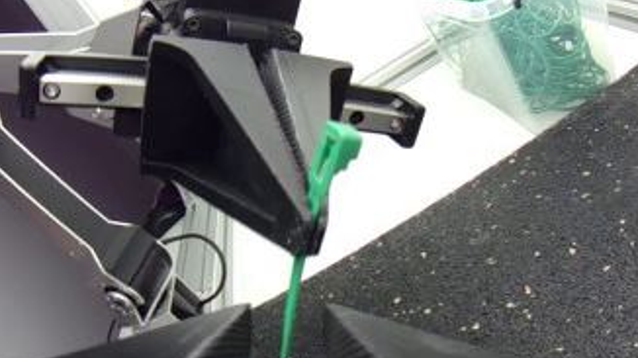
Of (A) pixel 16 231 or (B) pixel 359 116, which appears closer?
(B) pixel 359 116

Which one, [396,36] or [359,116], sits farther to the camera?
[396,36]

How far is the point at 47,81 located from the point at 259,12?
8.7cm

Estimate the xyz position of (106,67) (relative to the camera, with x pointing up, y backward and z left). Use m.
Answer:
(0.042, -0.147, 0.077)

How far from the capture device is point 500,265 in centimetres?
35.1

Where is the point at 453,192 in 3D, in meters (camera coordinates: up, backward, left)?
(-0.014, -0.457, -0.142)

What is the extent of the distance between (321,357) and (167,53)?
325 mm

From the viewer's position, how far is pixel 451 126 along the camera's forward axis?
58.1cm

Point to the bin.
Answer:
[507,26]

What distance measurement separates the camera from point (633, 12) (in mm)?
483

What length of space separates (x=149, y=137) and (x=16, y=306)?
157.1 cm

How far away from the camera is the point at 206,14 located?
15.9 cm

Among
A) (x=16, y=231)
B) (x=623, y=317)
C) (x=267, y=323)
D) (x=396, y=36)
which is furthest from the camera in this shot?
(x=16, y=231)

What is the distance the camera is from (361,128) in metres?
0.190

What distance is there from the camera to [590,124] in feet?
1.344

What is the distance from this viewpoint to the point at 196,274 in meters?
0.566

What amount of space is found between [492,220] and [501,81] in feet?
0.541

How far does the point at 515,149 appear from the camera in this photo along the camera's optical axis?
450 millimetres
